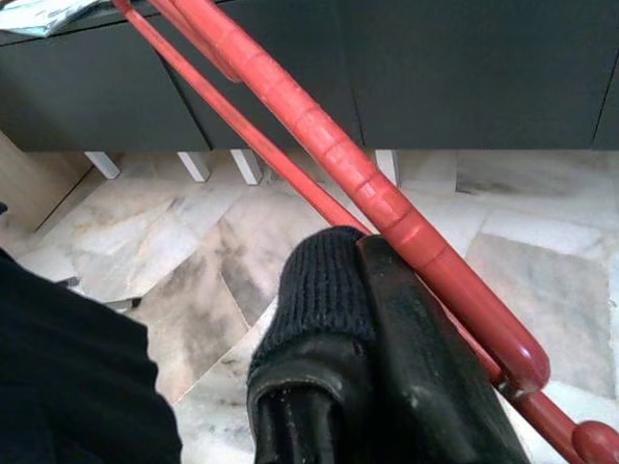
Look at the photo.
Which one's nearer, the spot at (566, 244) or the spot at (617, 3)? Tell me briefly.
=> Closer: the spot at (617, 3)
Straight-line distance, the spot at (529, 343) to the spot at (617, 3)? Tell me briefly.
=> I get 0.613 meters.
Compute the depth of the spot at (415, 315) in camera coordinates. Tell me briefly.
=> Around 0.062 meters.
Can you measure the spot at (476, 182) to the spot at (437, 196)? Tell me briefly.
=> Best guess: 0.092 meters.
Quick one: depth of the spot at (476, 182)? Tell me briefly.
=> 0.960 meters or so.
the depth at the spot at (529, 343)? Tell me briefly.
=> It's 0.078 meters away.
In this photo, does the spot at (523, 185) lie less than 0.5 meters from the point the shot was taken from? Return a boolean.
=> false
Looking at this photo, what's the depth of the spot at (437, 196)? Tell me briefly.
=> 0.967 meters.
